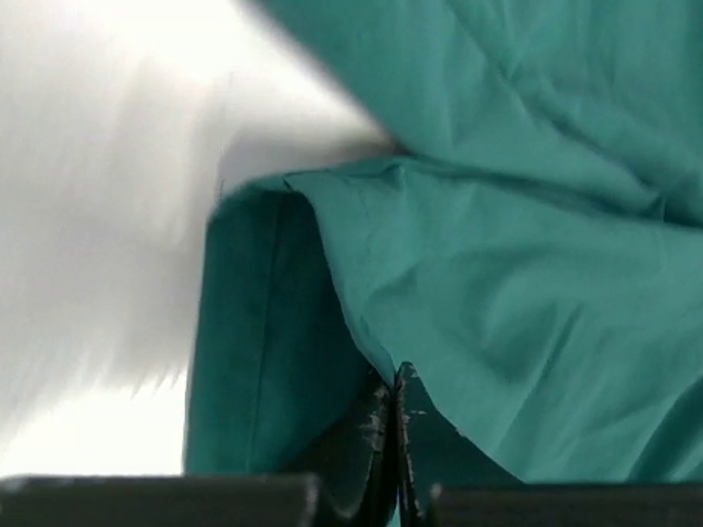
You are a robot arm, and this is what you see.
Of the surface at 624,156 and the surface at 460,72, which has the smaller depth?
Answer: The surface at 460,72.
Of the surface at 638,275 and the surface at 211,22, which has the smaller depth?
Answer: The surface at 211,22.
Of the surface at 442,428 and the surface at 257,442, which has the smaller depth?
Answer: The surface at 442,428.
